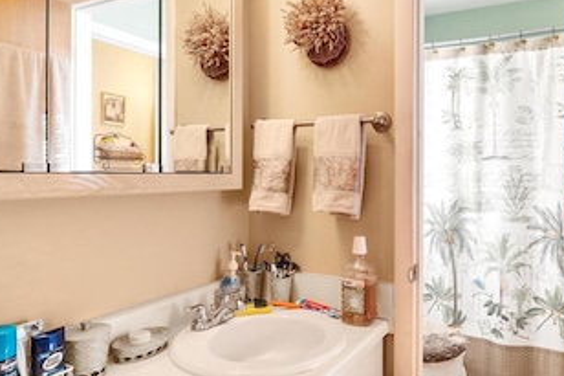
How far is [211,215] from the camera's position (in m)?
1.43

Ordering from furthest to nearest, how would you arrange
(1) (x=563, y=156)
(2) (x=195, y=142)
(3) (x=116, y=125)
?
(1) (x=563, y=156) > (2) (x=195, y=142) > (3) (x=116, y=125)

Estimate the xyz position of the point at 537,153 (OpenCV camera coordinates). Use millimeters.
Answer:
(1384, -187, 2009)

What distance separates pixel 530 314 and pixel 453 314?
41 cm

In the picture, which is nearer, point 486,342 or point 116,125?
point 116,125

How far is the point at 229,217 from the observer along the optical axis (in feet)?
4.94

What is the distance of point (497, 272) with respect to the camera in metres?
2.14

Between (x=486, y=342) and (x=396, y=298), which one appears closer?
(x=396, y=298)

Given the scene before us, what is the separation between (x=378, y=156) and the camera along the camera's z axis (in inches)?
49.9

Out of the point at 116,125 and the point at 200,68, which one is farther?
the point at 200,68

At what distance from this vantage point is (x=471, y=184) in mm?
2202

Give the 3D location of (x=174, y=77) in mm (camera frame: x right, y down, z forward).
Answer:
(-287, -321, 1256)

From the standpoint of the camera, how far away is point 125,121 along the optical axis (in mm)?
1136

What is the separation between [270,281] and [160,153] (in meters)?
0.56

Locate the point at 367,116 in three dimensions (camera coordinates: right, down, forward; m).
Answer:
(0.28, -0.23, 1.27)

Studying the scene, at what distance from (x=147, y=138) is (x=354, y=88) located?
2.04 ft

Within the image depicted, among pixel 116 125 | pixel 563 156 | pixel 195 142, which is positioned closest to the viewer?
pixel 116 125

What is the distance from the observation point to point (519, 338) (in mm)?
2095

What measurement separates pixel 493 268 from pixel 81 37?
2.13 metres

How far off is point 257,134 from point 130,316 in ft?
2.13

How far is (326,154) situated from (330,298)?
1.57 feet

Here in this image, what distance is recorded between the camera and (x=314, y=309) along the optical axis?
137cm

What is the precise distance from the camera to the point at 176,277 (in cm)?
132
